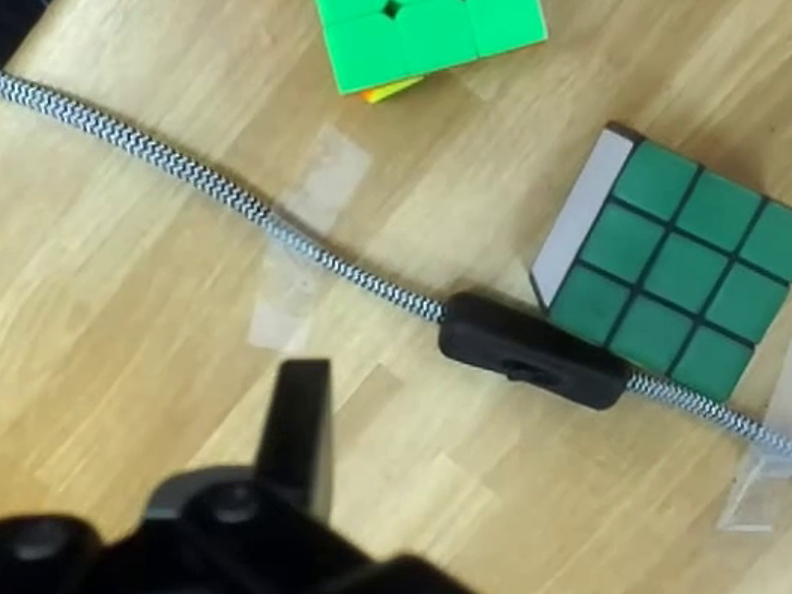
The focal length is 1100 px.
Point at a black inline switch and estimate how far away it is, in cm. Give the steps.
Location: (498, 340)
Endpoints: (444, 319), (626, 383)
Size in the image = sqrt((626 - 444)^2 + (383 - 319)^2) = 193 px
Real size ≈ 5.9 cm
Depth = focal length * real size / size in the image = 1100 * 5.9 / 193 = 33.6 cm
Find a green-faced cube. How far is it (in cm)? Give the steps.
Location: (665, 272)
Endpoints: (623, 357), (714, 174)
Size in the image = sqrt((714 - 623)^2 + (357 - 174)^2) = 204 px
Real size ≈ 5.4 cm
Depth = focal length * real size / size in the image = 1100 * 5.4 / 204 = 29.1 cm
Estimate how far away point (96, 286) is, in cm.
35.0
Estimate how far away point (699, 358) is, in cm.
29.5
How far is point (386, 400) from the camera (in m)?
0.355
